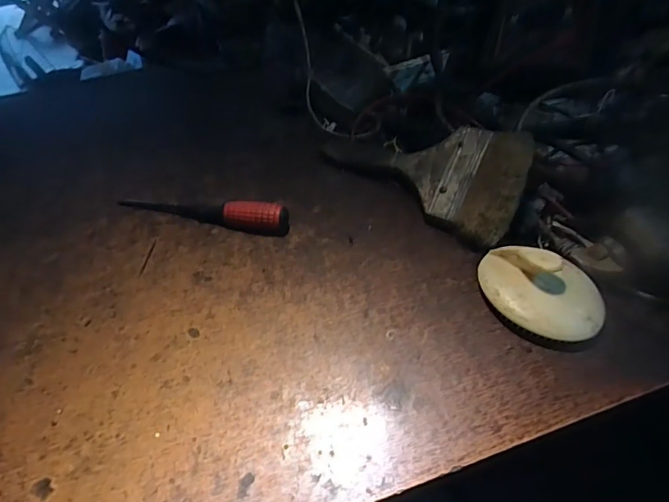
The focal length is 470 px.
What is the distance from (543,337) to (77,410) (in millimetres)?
328

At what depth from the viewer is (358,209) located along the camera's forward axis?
0.443 metres

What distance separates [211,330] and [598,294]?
0.954ft

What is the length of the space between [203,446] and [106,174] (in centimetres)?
33.0

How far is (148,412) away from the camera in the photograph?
311 millimetres

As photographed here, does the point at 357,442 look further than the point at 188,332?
No

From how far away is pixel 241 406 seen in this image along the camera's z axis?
31.2cm

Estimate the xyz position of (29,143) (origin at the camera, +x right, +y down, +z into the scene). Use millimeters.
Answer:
(-357, -125, 548)

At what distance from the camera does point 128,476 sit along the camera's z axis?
284 mm

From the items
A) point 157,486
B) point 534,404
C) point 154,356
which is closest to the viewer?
point 157,486

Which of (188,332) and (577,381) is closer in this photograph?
(577,381)

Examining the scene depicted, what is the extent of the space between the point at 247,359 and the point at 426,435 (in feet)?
0.437

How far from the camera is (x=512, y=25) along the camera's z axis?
520 mm

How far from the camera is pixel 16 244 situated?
42.0 centimetres

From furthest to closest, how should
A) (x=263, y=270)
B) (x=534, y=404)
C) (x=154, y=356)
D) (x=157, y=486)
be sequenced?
(x=263, y=270) → (x=154, y=356) → (x=534, y=404) → (x=157, y=486)

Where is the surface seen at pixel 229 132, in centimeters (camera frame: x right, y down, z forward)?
(-12.3, -13.8, 54.6)

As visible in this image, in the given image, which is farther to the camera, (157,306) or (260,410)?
(157,306)

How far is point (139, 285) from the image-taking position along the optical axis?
386mm

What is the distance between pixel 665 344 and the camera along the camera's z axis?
34.8cm

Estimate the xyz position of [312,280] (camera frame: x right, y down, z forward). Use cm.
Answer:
(-1.8, 2.4, 38.4)

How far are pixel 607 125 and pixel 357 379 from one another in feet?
1.197

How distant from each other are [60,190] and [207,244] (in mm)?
190

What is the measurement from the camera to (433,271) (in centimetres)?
38.8
